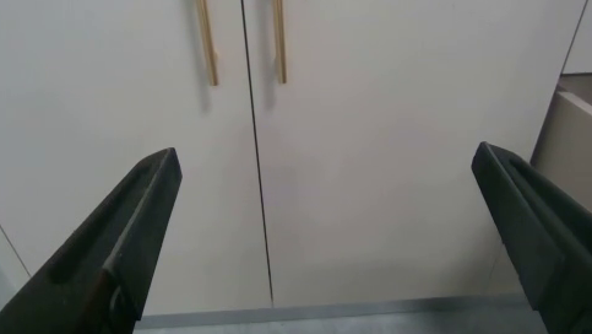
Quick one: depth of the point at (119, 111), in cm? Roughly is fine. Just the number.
50

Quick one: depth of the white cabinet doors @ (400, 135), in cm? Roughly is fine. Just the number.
55

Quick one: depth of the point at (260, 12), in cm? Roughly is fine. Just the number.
45

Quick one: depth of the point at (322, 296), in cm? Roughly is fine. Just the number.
73

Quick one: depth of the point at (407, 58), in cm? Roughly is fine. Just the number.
49

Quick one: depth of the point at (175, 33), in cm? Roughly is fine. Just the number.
46

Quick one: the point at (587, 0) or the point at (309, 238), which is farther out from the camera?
point at (309, 238)

